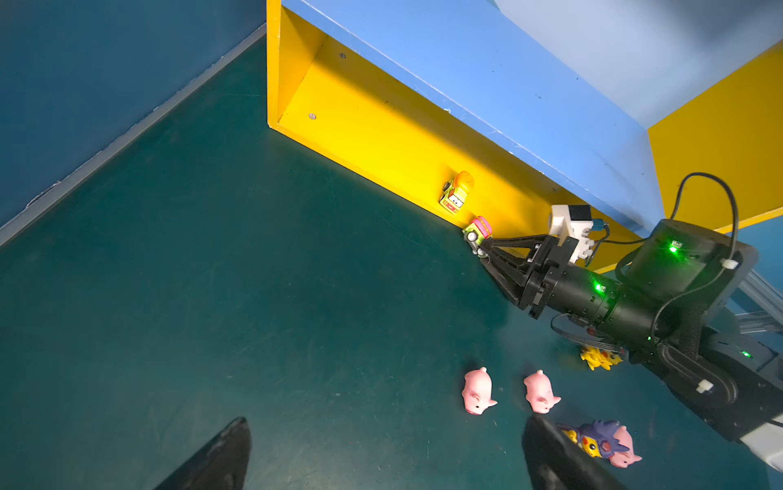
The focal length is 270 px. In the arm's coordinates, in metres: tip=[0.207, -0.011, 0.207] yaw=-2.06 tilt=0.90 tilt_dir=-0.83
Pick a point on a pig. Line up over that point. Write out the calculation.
Pig: at (477, 393)
Where the gripper would land: (308, 393)
Error right in the image ≈ 0.183 m
Error up in the image ≈ -0.003 m
Image right, in the arm's axes = (cos(yaw), sin(yaw)) = (cos(-2.06), sin(-2.06)) = (-0.470, -0.883)
Image up, in the arm's axes = (-sin(yaw), cos(yaw)) = (0.883, -0.470)
Move = error right × image right + error up × image up = 0.183 × (-0.470, -0.883) + (-0.003) × (0.883, -0.470) = (-0.089, -0.160) m
New position = tip + move = (0.207, -0.011) + (-0.089, -0.160) = (0.118, -0.171) m
Length of the move = √((-0.089)² + (-0.160)²) = 0.183 m
Lined up to begin with (within 0.02 m)? 0.183 ≥ 0.02, so no
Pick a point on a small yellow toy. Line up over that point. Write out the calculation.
Small yellow toy: at (599, 358)
Where the gripper would land: (308, 393)
Error right in the image ≈ 0.413 m
Error up in the image ≈ 0.037 m
Image right, in the arm's axes = (cos(yaw), sin(yaw)) = (cos(-2.06), sin(-2.06)) = (-0.470, -0.883)
Image up, in the arm's axes = (-sin(yaw), cos(yaw)) = (0.883, -0.470)
Move = error right × image right + error up × image up = 0.413 × (-0.470, -0.883) + 0.037 × (0.883, -0.470) = (-0.161, -0.382) m
New position = tip + move = (0.207, -0.011) + (-0.161, -0.382) = (0.046, -0.393) m
Length of the move = √((-0.161)² + (-0.382)²) = 0.415 m
Lined up to begin with (within 0.02 m)? 0.415 ≥ 0.02, so no
